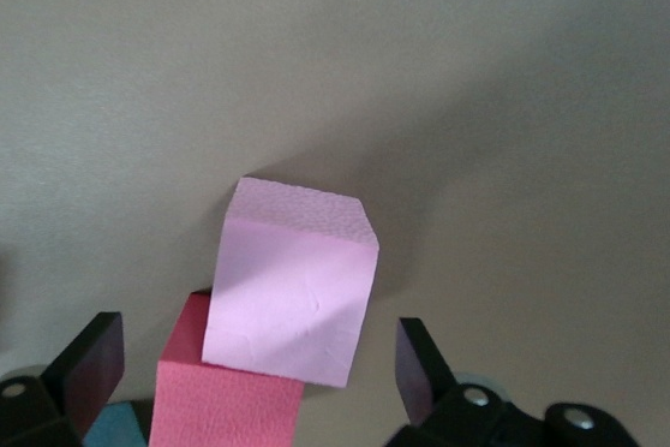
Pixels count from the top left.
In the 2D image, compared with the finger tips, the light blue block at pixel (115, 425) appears lower.
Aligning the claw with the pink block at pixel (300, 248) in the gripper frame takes 0.6 inches right and 1.2 inches up.
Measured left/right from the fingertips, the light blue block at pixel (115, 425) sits 3.2 inches left.
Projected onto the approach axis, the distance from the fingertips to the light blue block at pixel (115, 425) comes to 2.9 inches.
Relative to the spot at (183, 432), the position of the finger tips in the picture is higher.
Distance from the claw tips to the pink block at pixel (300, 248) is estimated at 1.4 inches.
